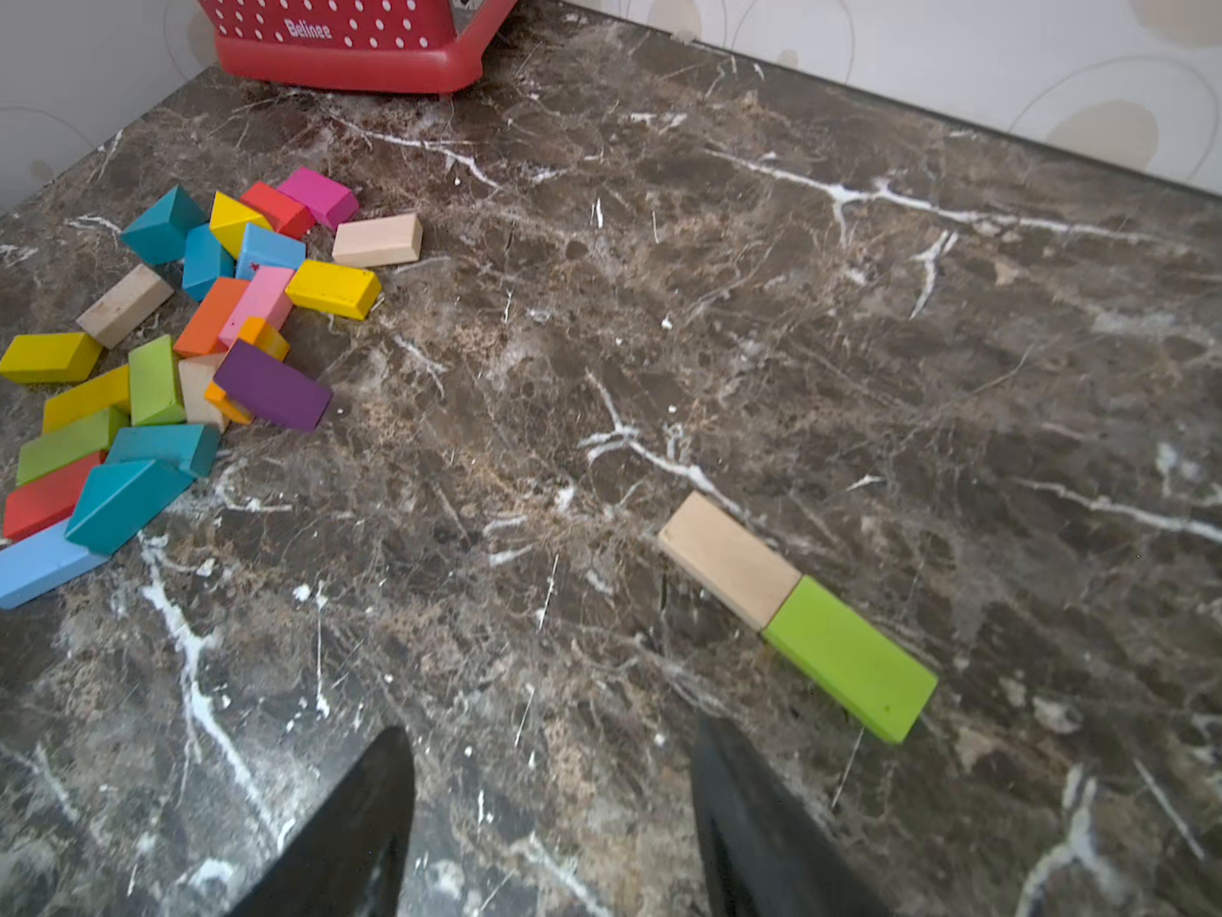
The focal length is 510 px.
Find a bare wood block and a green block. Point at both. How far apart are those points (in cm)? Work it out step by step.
Bare wood block: pixel (726, 558), depth ≈ 23.7 cm
Green block: pixel (848, 658), depth ≈ 21.3 cm
Gap in the image plane ≈ 5.4 cm
Depth gap = 23.7 - 21.3 = 2.4 cm
Total distance = √(gap in the image plane² + depth gap²) = √(5.4² + 2.4²) = 5.9 cm
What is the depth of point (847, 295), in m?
0.307
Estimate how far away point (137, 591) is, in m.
0.290
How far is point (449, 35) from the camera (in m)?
0.403
